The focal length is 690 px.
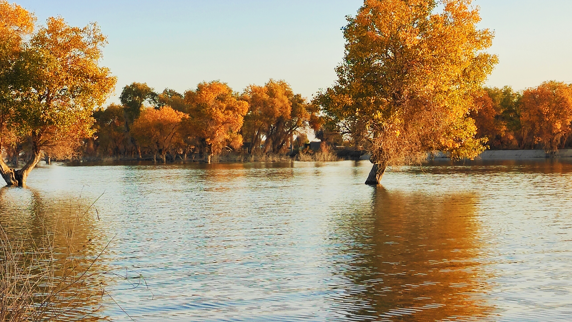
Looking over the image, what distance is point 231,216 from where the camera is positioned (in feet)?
88.9

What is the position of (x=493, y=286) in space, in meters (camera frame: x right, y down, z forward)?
(3.85, 2.31, 13.10)

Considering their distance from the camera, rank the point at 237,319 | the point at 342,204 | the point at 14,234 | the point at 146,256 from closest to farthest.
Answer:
the point at 237,319, the point at 146,256, the point at 14,234, the point at 342,204

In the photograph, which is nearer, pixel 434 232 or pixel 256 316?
pixel 256 316

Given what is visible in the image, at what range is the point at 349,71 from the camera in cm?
4108

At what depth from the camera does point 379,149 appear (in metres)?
40.6

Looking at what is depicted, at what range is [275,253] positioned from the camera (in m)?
17.7

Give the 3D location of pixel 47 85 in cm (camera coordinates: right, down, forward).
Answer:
(-1548, -488, 4458)

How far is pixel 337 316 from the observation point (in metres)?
11.1

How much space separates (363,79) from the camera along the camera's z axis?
132 feet

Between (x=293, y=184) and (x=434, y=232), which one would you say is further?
(x=293, y=184)

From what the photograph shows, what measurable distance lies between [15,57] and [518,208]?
1312 inches

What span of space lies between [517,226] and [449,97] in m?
18.4

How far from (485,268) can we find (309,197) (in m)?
21.7

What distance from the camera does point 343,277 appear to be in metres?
14.3

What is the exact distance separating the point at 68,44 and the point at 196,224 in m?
26.1

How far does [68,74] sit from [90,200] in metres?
13.5

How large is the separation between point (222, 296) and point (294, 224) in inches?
442

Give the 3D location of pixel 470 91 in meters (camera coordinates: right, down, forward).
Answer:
(11.10, -4.16, 41.86)

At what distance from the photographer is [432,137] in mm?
40110

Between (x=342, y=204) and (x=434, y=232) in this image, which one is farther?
(x=342, y=204)

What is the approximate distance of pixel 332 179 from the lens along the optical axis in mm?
53962

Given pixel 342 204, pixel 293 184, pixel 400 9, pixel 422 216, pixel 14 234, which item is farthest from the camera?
pixel 293 184
